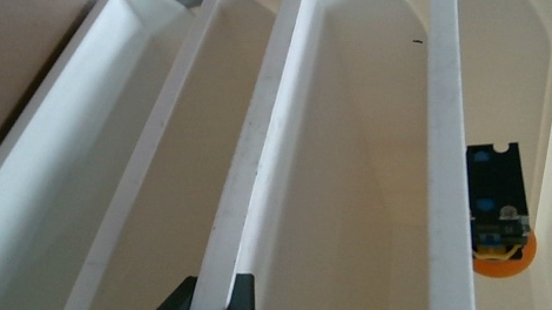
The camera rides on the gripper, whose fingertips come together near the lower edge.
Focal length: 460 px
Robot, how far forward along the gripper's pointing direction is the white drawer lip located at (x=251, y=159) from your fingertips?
0.013 metres
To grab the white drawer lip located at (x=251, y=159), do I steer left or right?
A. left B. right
B
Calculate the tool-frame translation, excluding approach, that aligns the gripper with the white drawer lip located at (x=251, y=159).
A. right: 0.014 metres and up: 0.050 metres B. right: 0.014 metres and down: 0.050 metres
A
